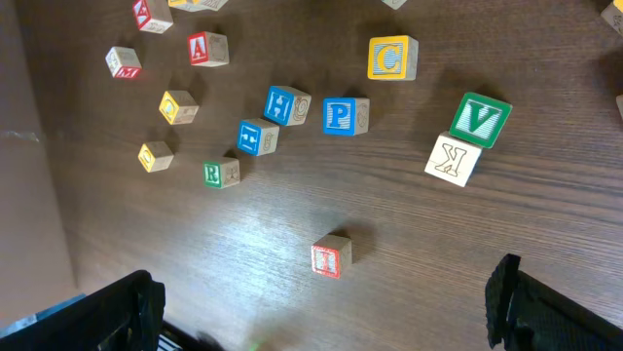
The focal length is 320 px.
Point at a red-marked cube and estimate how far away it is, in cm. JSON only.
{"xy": [332, 249], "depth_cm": 30.1}
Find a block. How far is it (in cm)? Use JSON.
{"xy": [455, 155], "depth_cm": 22.5}
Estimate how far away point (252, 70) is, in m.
0.34
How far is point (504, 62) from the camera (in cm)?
22.3
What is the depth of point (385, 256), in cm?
30.5
